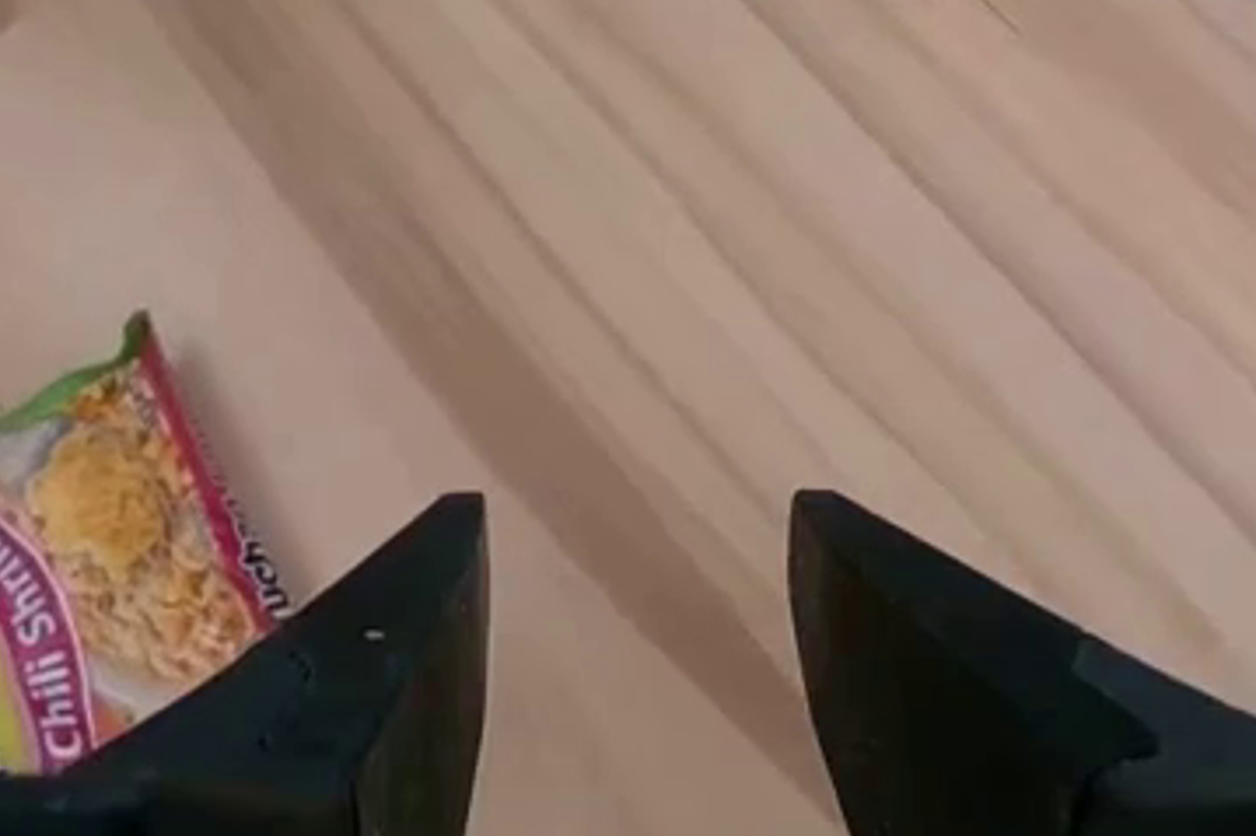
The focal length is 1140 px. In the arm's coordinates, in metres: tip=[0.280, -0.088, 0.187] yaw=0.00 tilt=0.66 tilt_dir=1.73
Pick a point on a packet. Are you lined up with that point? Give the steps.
Packet: at (50, 578)
Going straight down, the gripper lands at: (676, 635)
Error right in the picture ≈ -0.152 m
Error up in the picture ≈ 0.011 m
Picture right, in the arm's axes = (cos(yaw), sin(yaw)) = (cos(0.00), sin(0.00)) = (1.000, 0.000)
Picture up, in the arm's axes = (-sin(yaw), cos(yaw)) = (0.000, 1.000)
Move = error right × picture right + error up × picture up = -0.152 × (1.000, 0.000) + 0.011 × (0.000, 1.000) = (-0.152, 0.011) m
Target = tip + move = (0.280, -0.088) + (-0.152, 0.011) = (0.128, -0.077) m
Length of the move = √((-0.152)² + 0.011²) = 0.152 m
Lined up (within 0.02 m)? 0.152 ≥ 0.02, so no
